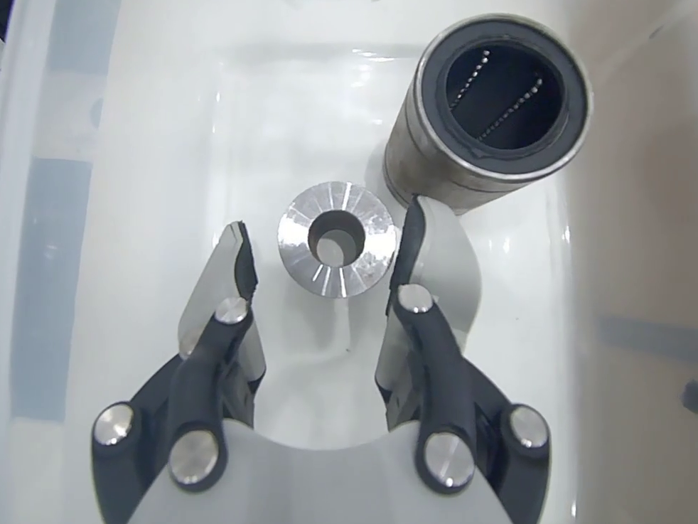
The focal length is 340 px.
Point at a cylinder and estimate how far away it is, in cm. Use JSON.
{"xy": [495, 111], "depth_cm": 11.2}
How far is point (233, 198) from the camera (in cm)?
16.0
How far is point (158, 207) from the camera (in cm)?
14.1
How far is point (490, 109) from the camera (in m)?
0.112
